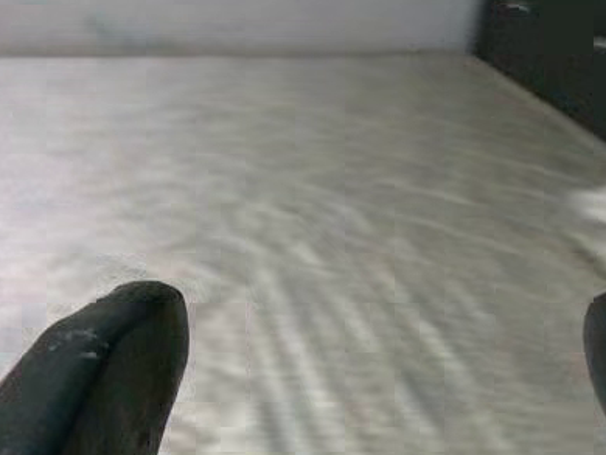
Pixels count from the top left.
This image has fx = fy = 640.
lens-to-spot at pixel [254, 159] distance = 97.0 cm
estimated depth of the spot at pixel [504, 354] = 64.7 cm
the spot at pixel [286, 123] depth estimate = 109.3 cm
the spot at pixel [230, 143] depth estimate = 100.4 cm
